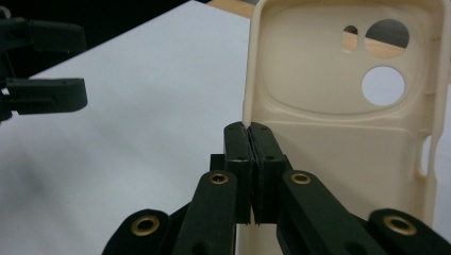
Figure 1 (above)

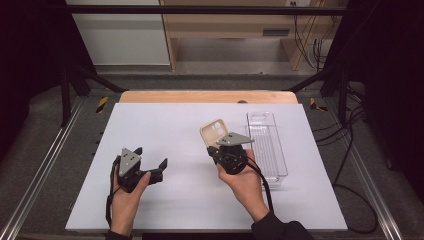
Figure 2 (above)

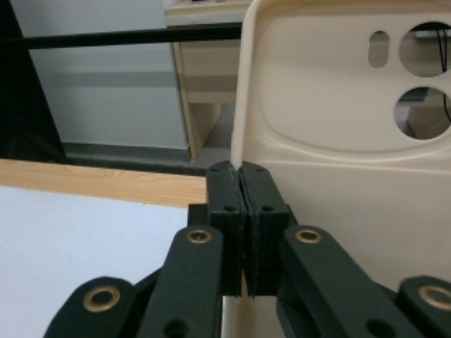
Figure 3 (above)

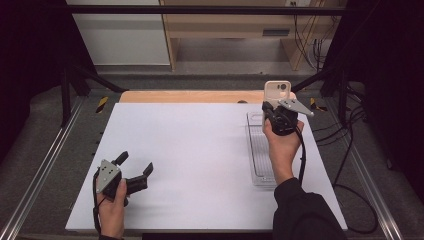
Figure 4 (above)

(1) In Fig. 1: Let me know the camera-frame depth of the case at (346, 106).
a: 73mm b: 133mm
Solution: b: 133mm
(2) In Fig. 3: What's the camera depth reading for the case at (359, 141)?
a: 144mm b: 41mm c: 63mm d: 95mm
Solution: a: 144mm
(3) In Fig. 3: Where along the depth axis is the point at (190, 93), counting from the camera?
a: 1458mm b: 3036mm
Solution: a: 1458mm
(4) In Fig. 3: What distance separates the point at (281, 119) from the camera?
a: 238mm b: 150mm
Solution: b: 150mm
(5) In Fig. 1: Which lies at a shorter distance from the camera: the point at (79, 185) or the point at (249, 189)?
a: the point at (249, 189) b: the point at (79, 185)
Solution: a: the point at (249, 189)
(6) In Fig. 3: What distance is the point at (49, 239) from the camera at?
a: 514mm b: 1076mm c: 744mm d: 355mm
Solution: d: 355mm
